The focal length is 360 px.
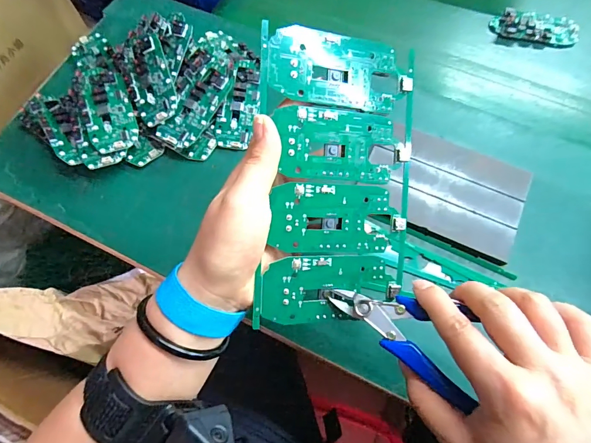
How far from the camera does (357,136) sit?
24.1 centimetres

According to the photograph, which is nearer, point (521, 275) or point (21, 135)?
point (521, 275)

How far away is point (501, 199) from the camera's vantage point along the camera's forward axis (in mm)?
338

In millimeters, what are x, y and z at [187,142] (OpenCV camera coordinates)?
(-105, -78, 351)

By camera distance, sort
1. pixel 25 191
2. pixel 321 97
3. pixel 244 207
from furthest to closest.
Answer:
pixel 25 191 → pixel 321 97 → pixel 244 207

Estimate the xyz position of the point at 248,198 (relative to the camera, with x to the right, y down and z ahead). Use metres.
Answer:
(-0.026, -0.013, 0.201)

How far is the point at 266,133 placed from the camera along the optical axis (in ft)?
0.679

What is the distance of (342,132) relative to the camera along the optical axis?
9.37 inches

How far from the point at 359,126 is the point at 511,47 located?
31.5 cm

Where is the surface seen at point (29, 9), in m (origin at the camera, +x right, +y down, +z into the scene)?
(-0.361, -0.289, 0.489)

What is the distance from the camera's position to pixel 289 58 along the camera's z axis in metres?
0.223

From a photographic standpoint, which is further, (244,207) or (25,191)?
(25,191)

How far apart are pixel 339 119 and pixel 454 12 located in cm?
33.9

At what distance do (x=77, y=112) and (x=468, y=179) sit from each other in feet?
1.257

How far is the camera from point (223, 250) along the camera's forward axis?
19.7 cm

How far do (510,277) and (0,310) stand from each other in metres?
0.620

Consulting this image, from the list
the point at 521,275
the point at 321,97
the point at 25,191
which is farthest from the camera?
the point at 25,191

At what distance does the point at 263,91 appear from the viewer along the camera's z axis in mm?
220

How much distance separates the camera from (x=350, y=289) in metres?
0.250

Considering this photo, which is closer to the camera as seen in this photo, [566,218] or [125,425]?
[125,425]

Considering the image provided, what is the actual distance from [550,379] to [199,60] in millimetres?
382

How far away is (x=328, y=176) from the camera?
0.779 feet

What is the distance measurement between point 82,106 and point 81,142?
3.5 centimetres
